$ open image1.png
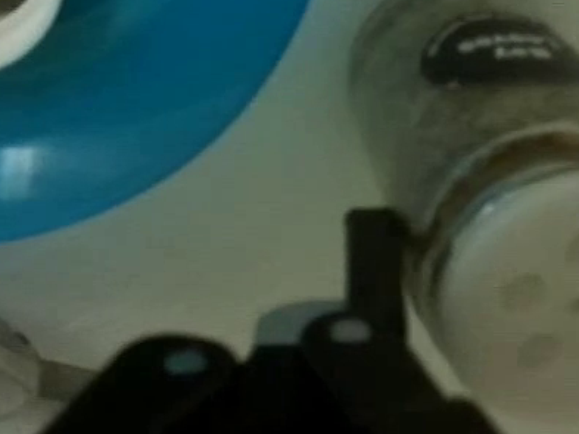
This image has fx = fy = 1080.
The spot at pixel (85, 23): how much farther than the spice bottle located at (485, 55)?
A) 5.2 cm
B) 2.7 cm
B
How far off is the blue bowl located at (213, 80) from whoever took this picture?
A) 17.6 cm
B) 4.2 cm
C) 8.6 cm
A
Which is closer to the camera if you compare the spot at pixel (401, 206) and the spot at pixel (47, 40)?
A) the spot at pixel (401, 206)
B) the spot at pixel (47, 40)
A
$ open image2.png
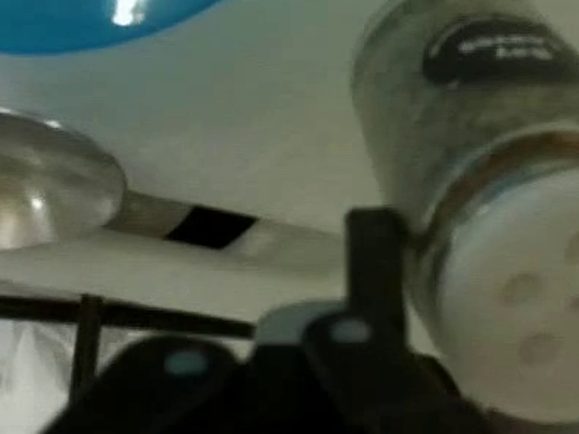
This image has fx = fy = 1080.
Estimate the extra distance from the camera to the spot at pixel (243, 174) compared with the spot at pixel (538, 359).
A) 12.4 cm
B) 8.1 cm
A
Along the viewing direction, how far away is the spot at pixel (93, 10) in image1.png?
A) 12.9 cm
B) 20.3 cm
B
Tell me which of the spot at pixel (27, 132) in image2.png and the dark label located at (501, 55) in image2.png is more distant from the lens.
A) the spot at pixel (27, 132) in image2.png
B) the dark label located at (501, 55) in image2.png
A
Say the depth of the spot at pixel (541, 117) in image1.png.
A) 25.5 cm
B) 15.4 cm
B
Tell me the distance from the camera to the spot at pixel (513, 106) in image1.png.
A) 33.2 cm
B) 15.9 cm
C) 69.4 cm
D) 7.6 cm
B
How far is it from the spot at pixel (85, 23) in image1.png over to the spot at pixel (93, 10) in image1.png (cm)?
0.3 cm
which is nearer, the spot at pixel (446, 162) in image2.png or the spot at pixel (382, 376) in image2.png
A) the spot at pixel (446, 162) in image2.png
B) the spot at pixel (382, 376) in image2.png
B
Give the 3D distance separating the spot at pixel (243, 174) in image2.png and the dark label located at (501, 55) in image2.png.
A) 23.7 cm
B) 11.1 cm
B
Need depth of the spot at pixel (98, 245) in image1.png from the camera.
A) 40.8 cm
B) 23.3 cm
B
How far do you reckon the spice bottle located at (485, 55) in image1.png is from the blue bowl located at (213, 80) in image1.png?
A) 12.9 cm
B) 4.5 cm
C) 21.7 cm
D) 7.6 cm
B
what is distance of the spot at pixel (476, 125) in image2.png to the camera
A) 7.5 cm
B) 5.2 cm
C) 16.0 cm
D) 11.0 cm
C
